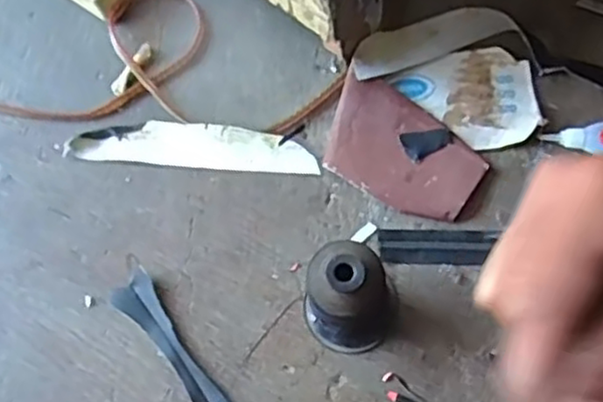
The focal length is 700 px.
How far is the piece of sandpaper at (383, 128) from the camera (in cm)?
63.5
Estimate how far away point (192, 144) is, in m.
0.638
